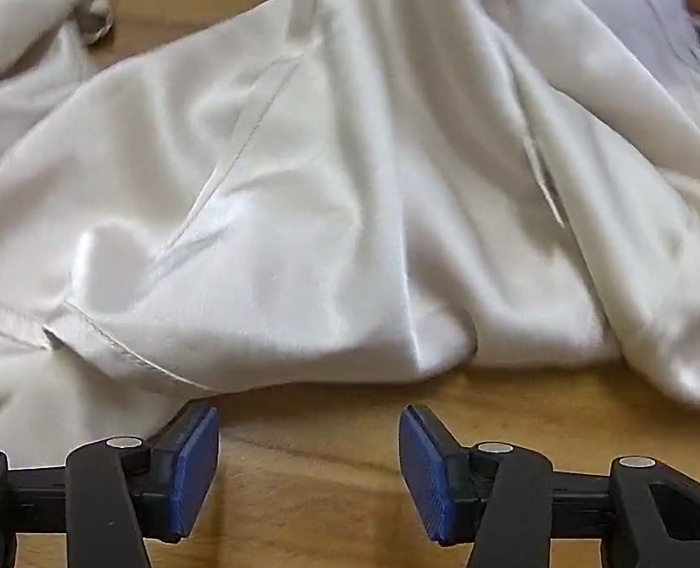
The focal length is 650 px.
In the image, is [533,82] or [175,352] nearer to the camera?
[175,352]

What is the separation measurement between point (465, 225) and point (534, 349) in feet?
0.142

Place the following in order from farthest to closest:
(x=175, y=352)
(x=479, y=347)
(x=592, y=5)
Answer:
(x=592, y=5)
(x=479, y=347)
(x=175, y=352)

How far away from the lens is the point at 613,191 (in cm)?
20.4

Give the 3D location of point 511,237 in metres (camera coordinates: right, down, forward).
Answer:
(0.051, -0.015, 0.201)

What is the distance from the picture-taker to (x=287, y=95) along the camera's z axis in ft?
0.623

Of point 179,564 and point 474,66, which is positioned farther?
point 474,66

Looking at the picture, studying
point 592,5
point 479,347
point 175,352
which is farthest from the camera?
point 592,5

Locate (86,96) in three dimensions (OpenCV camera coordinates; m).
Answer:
(-0.080, -0.057, 0.180)

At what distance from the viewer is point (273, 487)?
16.4 cm

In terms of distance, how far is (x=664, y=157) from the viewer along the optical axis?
22.4 centimetres

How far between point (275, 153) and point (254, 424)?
0.254ft

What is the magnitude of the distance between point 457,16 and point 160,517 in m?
0.167

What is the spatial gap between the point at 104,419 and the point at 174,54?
11.5 centimetres

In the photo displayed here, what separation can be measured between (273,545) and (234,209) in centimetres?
9.1

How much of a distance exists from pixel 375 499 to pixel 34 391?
0.311 ft

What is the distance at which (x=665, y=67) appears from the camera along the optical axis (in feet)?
0.846

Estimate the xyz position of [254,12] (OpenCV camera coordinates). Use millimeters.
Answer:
(-32, -92, 205)

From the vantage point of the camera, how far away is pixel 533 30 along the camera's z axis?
0.704 feet

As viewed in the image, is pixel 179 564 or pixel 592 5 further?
pixel 592 5

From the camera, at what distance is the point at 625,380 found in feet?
0.664

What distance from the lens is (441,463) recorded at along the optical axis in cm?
9.9

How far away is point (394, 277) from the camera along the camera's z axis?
0.564 feet
